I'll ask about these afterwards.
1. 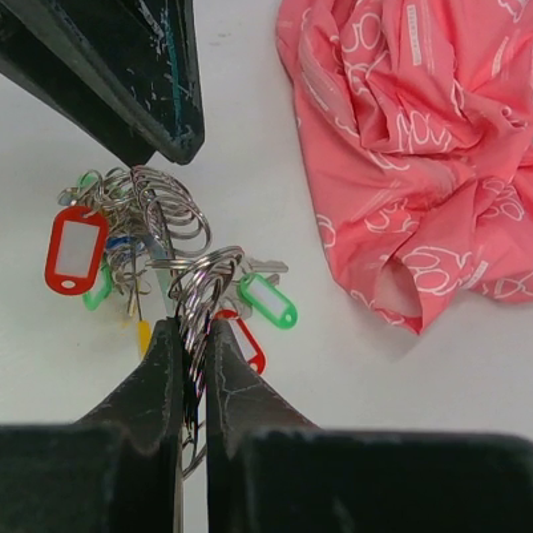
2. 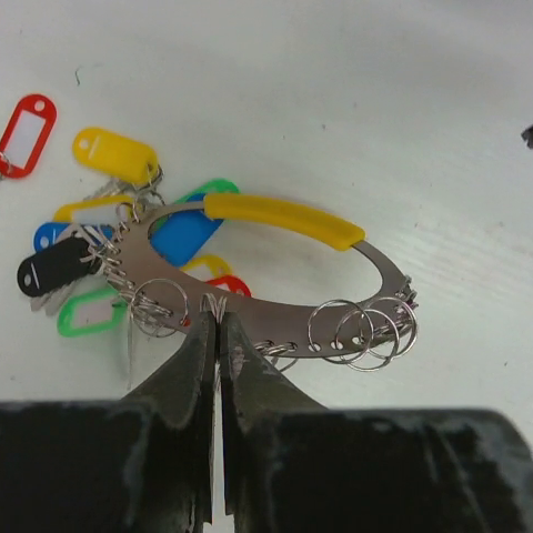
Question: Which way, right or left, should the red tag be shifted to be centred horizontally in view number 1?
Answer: Right.

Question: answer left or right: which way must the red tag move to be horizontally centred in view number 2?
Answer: Right.

